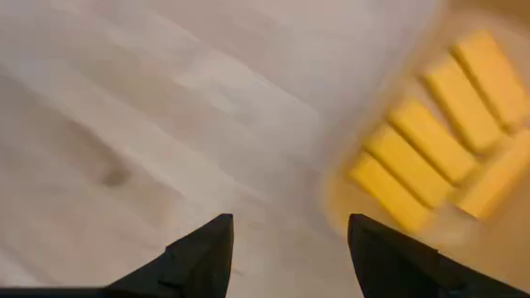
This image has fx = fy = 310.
how wide would u say the yellow wooden block at <429, 136> is
Answer:
2.6 cm
What's the biggest dimension of the yellow wooden block at <429, 136>?
Answer:
7.6 cm
Estimate the distance between the camera and the yellow wooden block at <429, 136>.
Answer:
24.6 cm
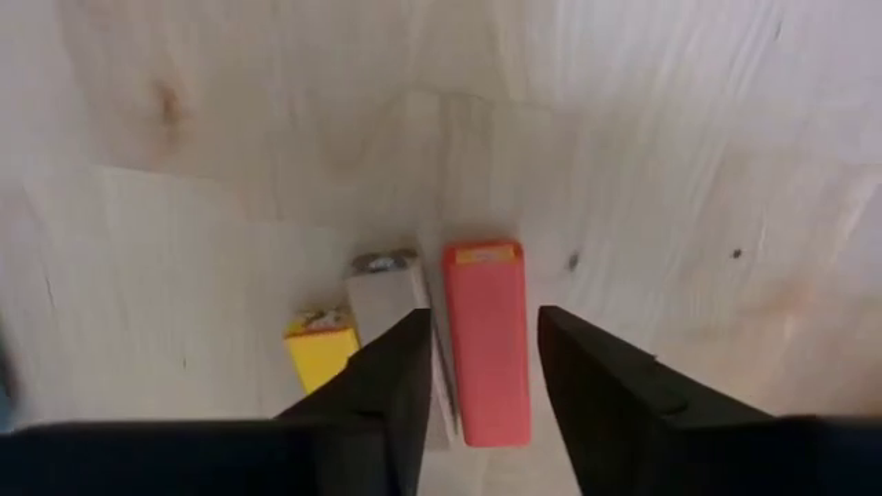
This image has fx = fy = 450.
how wide would u say the red block at <483, 263> is
Answer:
2.2 cm
Estimate the distance between the camera and the red block at <483, 263>.
Answer:
13.1 cm
